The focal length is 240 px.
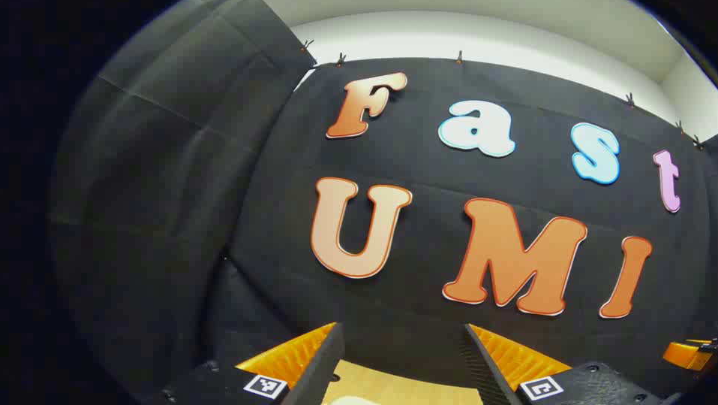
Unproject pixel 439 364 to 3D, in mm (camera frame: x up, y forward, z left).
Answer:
(-597, 583, -236)

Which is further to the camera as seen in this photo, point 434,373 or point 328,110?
point 328,110

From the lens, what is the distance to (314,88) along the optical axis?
3.114 ft

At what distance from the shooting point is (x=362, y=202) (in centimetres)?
73.2

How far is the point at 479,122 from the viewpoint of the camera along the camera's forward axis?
0.666 m

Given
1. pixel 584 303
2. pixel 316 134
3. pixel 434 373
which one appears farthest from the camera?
pixel 316 134

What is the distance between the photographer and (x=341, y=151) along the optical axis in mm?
815

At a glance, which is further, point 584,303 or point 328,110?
point 328,110

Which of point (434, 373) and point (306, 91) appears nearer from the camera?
point (434, 373)

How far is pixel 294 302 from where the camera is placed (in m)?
0.761

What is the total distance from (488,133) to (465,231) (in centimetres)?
36.4

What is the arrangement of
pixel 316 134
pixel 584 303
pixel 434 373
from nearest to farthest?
1. pixel 584 303
2. pixel 434 373
3. pixel 316 134

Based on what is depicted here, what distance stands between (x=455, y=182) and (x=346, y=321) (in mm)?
598

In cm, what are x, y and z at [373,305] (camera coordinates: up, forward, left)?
(-35.3, 66.8, -3.4)

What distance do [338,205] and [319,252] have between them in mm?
180

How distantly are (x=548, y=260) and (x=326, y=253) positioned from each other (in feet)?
2.186

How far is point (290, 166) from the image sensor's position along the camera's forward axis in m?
0.880

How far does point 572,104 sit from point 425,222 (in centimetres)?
79.1

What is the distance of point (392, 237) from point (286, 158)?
0.533 meters

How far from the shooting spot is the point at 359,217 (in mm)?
727

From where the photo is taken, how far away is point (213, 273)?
0.789m

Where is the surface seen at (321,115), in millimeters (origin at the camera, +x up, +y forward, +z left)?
(395, 903, 162)

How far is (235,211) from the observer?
0.893 metres
